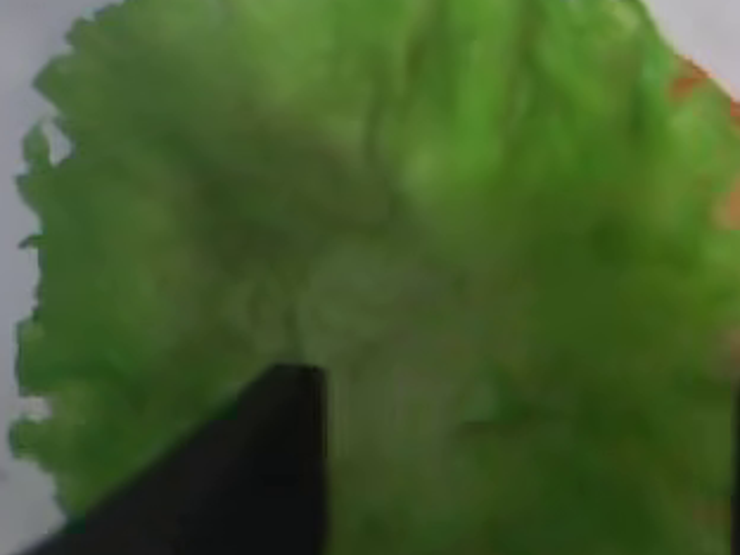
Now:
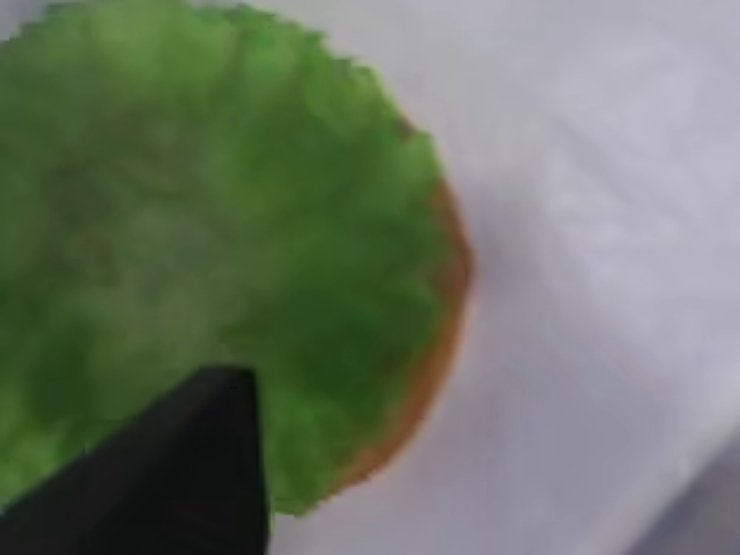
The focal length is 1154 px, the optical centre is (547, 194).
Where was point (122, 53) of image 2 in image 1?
[273, 12]
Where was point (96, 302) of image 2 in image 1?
hidden
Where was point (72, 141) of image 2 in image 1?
[214, 152]
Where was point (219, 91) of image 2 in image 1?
[423, 59]
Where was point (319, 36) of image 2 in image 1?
out of view
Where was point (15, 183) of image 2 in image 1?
[141, 221]
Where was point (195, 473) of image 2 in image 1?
on the gripper
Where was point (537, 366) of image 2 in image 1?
out of view
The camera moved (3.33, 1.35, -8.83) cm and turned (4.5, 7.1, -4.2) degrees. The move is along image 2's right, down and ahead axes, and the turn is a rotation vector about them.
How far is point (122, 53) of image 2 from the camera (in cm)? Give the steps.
Same point in image 1: (273, 12)
Lens distortion: small
Without the rotation = (273, 12) rotated by (-4.5, -7.1, 4.2) degrees = (132, 74)
Shift in y = 74 - 53 = 21 px
Pixels from centre = 74 - 194 = -120 px
Depth = (focal length × move down - pixels from centre × move ahead) / shift = (1154 × 1.35 - (-120) × (-8.83)) / 21 = (1557.9 - 1059.6) / 21 = 498.3 / 21 = 23.7 cm
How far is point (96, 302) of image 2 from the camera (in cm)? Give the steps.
Same point in image 1: hidden, so can't triangulate
Depth by eye ≈ 24.0 cm
